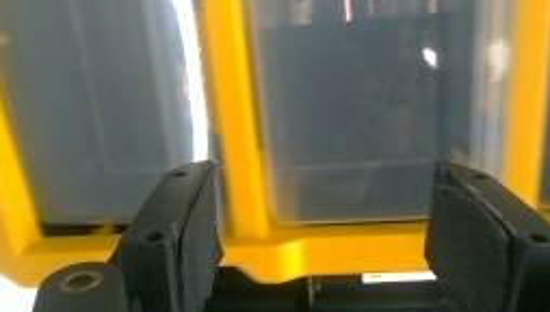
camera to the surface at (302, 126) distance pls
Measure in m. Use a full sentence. The surface at (302, 126) has a depth from the camera of 0.165 m.
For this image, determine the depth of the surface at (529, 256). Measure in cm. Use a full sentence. The distance between the lens and the surface at (529, 256) is 7.1 cm.
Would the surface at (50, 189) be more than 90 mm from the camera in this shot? Yes.
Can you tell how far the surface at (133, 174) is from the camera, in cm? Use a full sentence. The range from the camera to the surface at (133, 174) is 17.8 cm.
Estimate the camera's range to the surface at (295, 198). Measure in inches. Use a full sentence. The surface at (295, 198) appears at a camera distance of 6.8 in.
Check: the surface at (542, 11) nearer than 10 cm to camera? No.
